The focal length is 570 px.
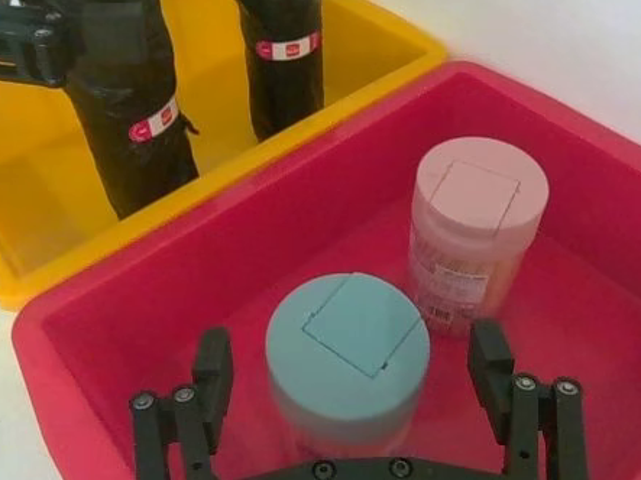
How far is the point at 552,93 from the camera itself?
26.5cm

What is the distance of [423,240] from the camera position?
22.0 cm

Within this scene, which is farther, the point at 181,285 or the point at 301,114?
the point at 301,114

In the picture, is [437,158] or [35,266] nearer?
[437,158]

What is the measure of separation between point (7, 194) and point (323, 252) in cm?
18.7

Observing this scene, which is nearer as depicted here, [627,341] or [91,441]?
[91,441]

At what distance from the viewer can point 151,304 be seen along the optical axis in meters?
0.225

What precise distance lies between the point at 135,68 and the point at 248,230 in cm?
7.8

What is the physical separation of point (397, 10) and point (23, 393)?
0.878 ft

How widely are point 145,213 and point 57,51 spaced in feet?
0.222

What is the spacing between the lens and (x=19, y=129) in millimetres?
333

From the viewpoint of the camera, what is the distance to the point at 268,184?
0.231m

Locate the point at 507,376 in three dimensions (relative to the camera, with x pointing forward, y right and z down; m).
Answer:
(0.153, 0.050, 0.037)

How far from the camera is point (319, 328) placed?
17.0 cm

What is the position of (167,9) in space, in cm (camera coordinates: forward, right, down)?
(34.5, -9.5, -14.2)

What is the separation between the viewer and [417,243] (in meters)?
0.226

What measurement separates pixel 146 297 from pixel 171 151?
72mm

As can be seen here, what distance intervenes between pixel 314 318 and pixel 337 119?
0.114 meters

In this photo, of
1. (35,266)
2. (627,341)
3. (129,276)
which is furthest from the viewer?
(35,266)

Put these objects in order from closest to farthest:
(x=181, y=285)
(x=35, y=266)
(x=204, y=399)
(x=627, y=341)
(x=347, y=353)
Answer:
(x=204, y=399), (x=347, y=353), (x=181, y=285), (x=627, y=341), (x=35, y=266)

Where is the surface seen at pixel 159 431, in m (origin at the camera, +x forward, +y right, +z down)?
(0.137, -0.038, 0.045)

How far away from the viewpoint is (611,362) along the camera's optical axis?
0.809 feet

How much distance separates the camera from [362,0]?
32.4 centimetres
